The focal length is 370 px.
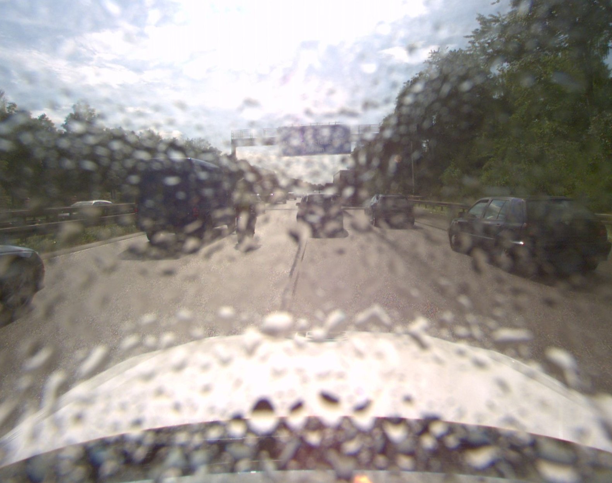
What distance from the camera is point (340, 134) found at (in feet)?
132

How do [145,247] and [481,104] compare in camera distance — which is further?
[481,104]

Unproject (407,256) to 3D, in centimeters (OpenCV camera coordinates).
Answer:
(234, 32, 872)

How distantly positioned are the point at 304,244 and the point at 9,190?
7708 cm

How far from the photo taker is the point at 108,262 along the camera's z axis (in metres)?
8.74

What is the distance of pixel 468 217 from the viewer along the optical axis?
28.2 ft

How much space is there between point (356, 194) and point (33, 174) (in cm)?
7045

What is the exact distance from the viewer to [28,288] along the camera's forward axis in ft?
16.6

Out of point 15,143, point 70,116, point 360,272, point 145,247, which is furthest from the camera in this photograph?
point 70,116

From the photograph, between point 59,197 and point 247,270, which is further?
point 59,197

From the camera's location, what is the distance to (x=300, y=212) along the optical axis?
1358cm

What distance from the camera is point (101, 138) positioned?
67.5 meters

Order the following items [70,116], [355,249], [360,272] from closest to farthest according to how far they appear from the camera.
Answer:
1. [360,272]
2. [355,249]
3. [70,116]

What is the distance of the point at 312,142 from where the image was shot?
4049cm

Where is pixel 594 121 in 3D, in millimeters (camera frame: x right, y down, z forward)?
(15968, -6572, 19868)

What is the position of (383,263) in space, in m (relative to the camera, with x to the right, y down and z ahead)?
(1.64, 0.43, 8.06)

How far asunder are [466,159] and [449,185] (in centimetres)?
332

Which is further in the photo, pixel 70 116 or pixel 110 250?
pixel 70 116

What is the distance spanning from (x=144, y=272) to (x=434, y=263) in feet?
19.2

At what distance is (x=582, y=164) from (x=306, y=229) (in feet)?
50.5

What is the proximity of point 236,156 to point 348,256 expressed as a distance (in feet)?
115

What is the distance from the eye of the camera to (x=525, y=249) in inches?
247

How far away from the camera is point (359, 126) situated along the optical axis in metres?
40.9
